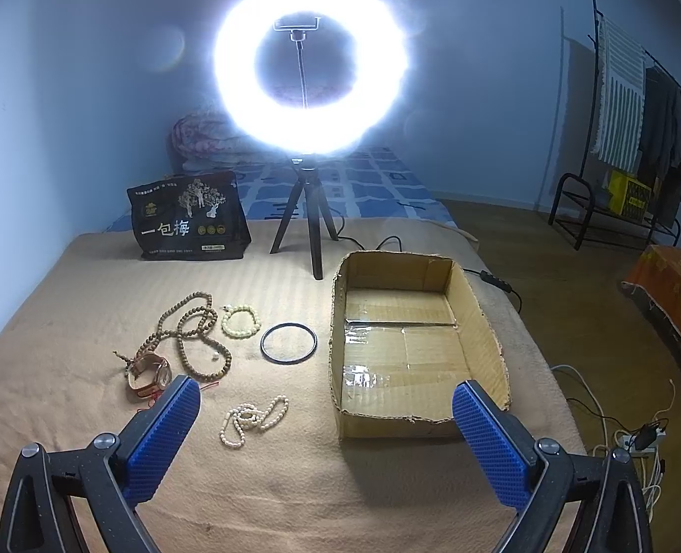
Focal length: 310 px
What's the depth to the cardboard box seen at (466, 321)?
a. 8.9in b. 40.5in c. 24.5in d. 14.8in
Answer: d
Guess how far point (339, 32) is from the lens.
a. 6.3in b. 13.2in
Answer: b
Can you tell how far point (371, 252) is from the camera?
a. 17.4in b. 11.5in
Answer: a
Tell me the distance from the camera to point (526, 278).
a. 44.8in b. 83.9in
Answer: a
Is point (139, 230) farther from the camera than point (166, 352)?
a. Yes b. No
Answer: a
Find the depth of point (442, 354).
a. 20.3in b. 14.2in c. 9.9in d. 7.0in
Answer: b
How long would a straight line from point (339, 32) to the cardboard box seen at (466, 321) be?
a. 3.9in b. 6.4in c. 10.6in d. 17.4in
Answer: d
